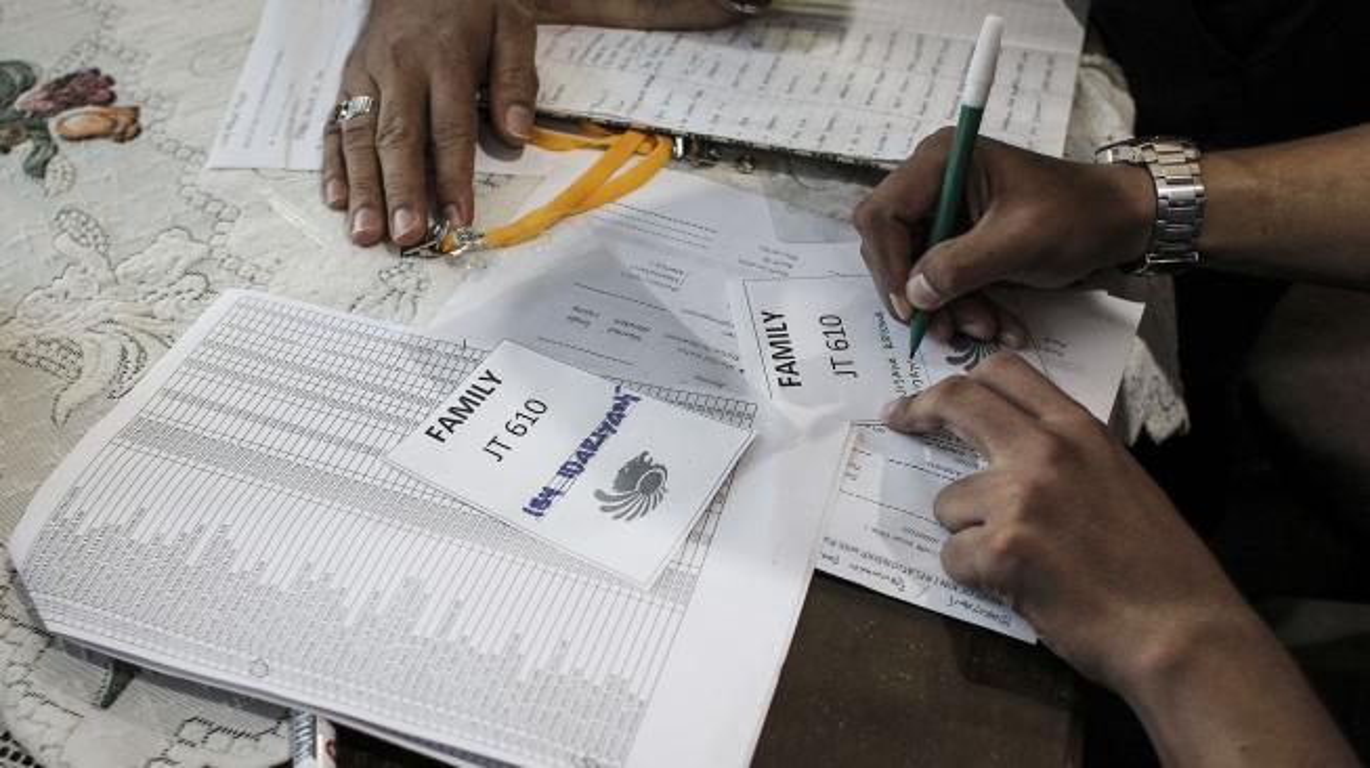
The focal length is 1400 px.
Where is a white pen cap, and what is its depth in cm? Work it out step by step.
Pixel: (982, 64)
Endpoints: (972, 105), (995, 15)
Apparent span = √((995 − 972)² + (105 − 15)²) = 93 px
True span ≈ 3.5 cm
Distance from the camera = focal length × true span / apparent span = 1400 × 3.5 / 93 = 52.7 cm
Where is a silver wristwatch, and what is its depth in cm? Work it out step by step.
Pixel: (1169, 200)
Endpoints: (1154, 137), (1180, 271)
Apparent span = √((1180 − 1154)² + (271 − 137)²) = 136 px
True span ≈ 6.1 cm
Distance from the camera = focal length × true span / apparent span = 1400 × 6.1 / 136 = 62.8 cm
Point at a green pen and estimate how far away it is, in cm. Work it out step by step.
Pixel: (959, 154)
Endpoints: (909, 355), (993, 15)
Apparent span = √((993 − 909)² + (355 − 15)²) = 350 px
True span ≈ 13.5 cm
Distance from the camera = focal length × true span / apparent span = 1400 × 13.5 / 350 = 54.0 cm
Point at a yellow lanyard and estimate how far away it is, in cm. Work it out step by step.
Pixel: (571, 196)
Endpoints: (405, 254), (668, 139)
Apparent span = √((668 − 405)² + (254 − 139)²) = 287 px
True span ≈ 13.6 cm
Distance from the camera = focal length × true span / apparent span = 1400 × 13.6 / 287 = 66.3 cm
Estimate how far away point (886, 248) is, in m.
0.61
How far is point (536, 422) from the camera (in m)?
0.56
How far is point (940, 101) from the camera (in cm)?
70.1
